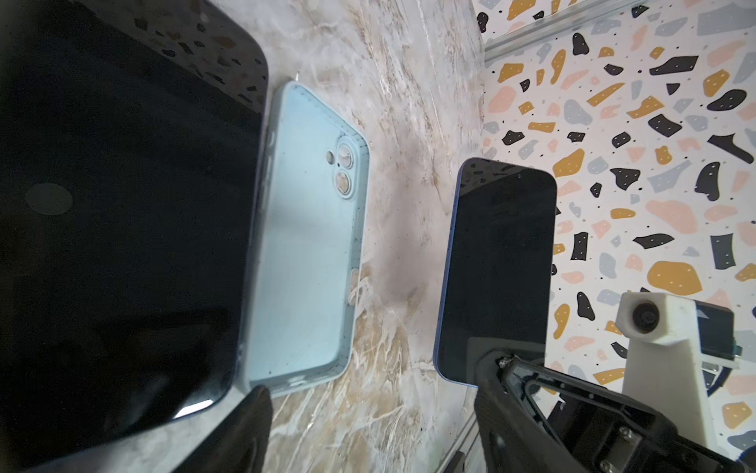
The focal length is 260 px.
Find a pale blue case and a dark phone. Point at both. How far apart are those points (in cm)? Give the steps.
Pale blue case: at (297, 334), depth ~ 14.7 cm
Dark phone: at (497, 278), depth ~ 18.0 cm
Offset across the image ~ 12.9 cm
Depth offset = 18.0 - 14.7 = 3.3 cm
Distance = sqrt(offset across the image**2 + depth offset**2) = sqrt(12.9**2 + 3.3**2) = 13.3 cm
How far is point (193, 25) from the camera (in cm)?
9.8
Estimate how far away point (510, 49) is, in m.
0.61
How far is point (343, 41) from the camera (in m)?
0.18
